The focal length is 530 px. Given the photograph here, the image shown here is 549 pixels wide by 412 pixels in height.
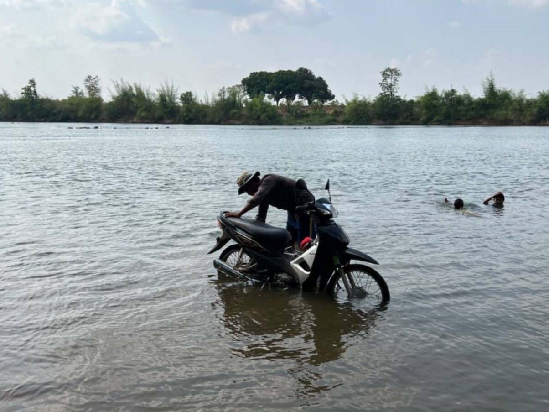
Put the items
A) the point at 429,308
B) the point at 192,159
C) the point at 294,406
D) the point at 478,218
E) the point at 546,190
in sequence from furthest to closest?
1. the point at 192,159
2. the point at 546,190
3. the point at 478,218
4. the point at 429,308
5. the point at 294,406

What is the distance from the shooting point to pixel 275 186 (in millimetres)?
6969

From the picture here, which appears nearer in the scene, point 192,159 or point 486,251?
point 486,251

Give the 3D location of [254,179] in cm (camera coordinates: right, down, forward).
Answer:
(-27, -35, 720)

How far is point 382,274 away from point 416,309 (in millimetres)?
1434

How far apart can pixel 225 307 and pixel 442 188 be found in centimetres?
1334

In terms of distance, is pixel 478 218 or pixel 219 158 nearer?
pixel 478 218

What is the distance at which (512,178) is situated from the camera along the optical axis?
20.4m

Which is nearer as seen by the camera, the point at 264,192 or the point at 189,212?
the point at 264,192

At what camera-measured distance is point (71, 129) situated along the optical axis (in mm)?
71667

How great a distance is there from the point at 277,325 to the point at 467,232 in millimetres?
6335

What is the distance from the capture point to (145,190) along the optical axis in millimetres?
16692

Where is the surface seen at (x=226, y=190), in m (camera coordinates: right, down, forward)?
(-1.59, -0.53, 17.44)

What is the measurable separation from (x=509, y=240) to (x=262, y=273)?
17.8 ft

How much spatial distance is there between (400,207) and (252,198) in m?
7.99

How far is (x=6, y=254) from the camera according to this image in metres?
8.59

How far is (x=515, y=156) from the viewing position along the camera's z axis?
30.4m

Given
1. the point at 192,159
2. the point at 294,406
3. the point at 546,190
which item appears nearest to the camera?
the point at 294,406

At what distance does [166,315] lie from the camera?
6.08 m

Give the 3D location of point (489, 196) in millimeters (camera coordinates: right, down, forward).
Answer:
(6415, -272, 15650)

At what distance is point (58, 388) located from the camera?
4.33 metres

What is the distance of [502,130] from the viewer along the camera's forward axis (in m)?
72.1

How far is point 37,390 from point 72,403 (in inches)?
15.8
